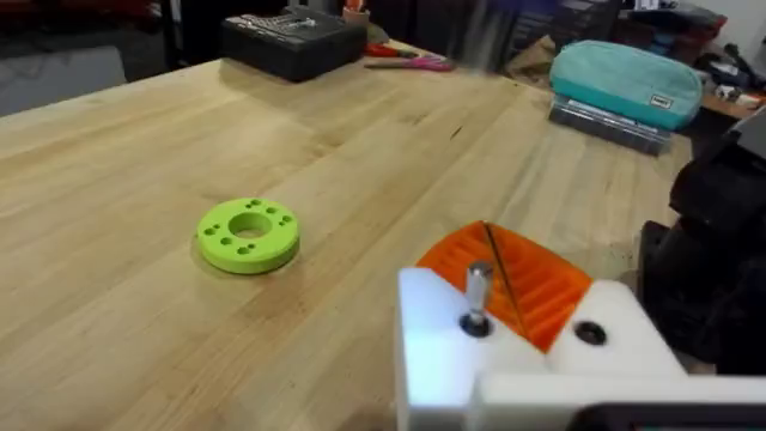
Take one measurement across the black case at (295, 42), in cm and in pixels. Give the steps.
True size ≈ 23.1 cm
Edge pixels: (224, 21), (352, 60)
Size in pixels = √((352 − 224)² + (60 − 21)²) = 134 px
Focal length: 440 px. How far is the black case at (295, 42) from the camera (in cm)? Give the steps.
Depth = focal length × true size ÷ size in pixels = 440 × 23.1 ÷ 134 = 75.9 cm
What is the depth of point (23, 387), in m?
0.271
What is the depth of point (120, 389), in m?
0.279
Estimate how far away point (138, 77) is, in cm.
255.9
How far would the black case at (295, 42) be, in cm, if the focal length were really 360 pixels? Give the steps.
Depth = focal length × true size ÷ size in pixels = 360 × 23.1 ÷ 134 = 62.1 cm
